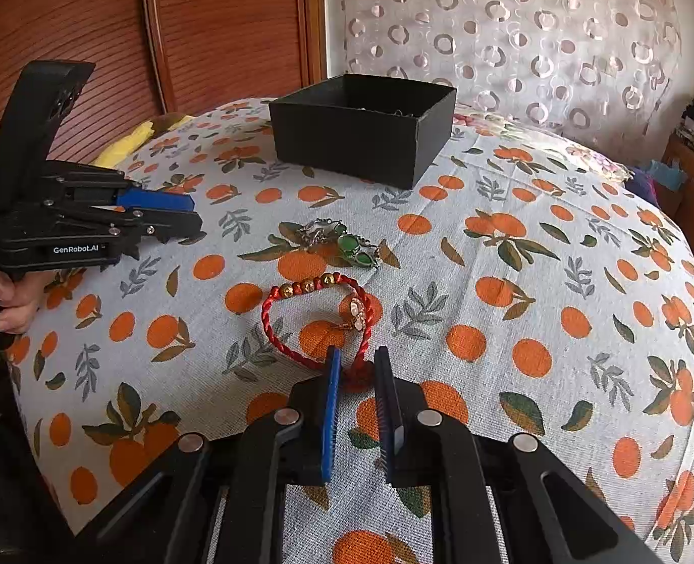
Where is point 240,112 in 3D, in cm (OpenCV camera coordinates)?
(-16.1, -25.2, 39.6)

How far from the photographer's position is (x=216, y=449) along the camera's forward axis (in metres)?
0.07

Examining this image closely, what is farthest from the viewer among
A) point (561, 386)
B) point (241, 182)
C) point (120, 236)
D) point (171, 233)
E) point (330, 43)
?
point (330, 43)

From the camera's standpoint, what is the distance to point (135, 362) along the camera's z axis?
133 millimetres

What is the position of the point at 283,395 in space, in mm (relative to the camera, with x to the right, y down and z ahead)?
(-27, 48, 124)

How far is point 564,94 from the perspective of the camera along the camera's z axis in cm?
130.8

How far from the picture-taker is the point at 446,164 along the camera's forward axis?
0.25 metres

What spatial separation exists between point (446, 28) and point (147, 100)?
1787mm

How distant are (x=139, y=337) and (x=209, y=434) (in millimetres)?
74

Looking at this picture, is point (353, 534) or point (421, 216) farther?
point (421, 216)

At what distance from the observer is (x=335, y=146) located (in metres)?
0.22

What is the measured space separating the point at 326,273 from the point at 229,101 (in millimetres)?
1099

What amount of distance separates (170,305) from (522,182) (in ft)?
0.93

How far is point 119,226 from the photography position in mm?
140

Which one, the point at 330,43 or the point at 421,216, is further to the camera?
the point at 330,43

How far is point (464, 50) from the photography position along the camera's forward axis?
147.7 cm

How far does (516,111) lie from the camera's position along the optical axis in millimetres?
1586
